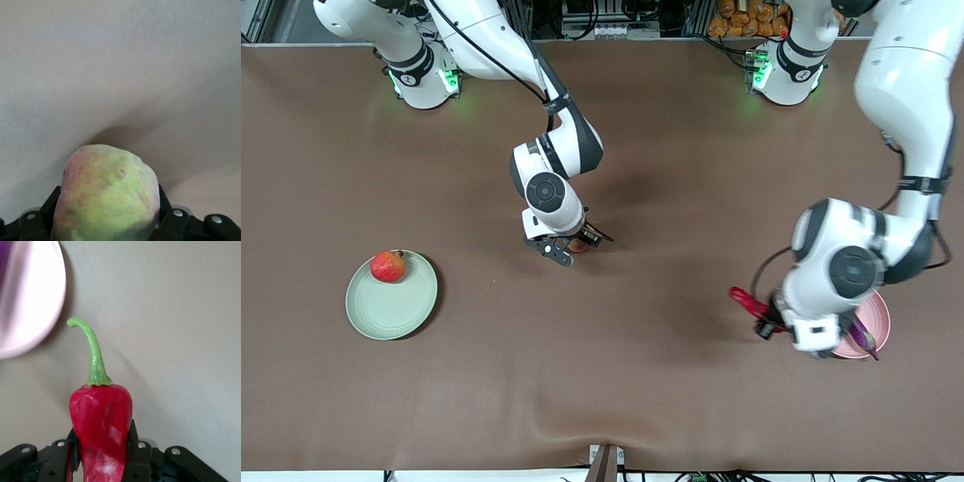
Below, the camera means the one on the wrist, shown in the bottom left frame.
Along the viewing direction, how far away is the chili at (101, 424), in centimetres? 12.0 centimetres
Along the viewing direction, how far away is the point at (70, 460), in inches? 4.2 inches
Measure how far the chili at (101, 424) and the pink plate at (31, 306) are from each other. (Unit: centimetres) 21.1 centimetres
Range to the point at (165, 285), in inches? 10.3 inches
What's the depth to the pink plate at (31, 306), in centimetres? 26.1 centimetres
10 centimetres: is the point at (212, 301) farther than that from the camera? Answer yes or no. yes
